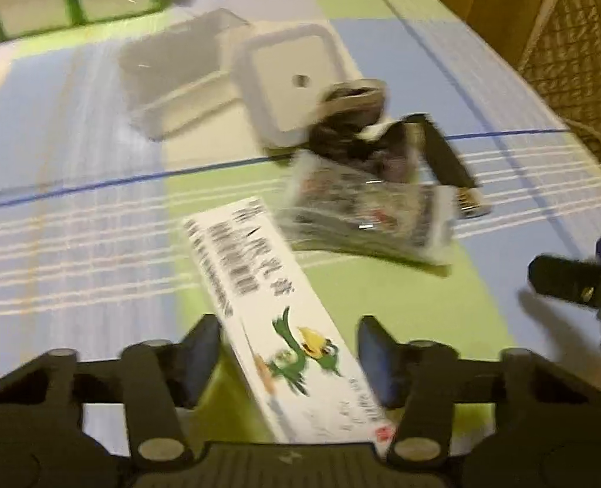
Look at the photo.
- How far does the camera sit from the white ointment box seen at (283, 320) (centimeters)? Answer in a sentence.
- The distance from the camera to the white ointment box seen at (283, 320) is 14.9cm.
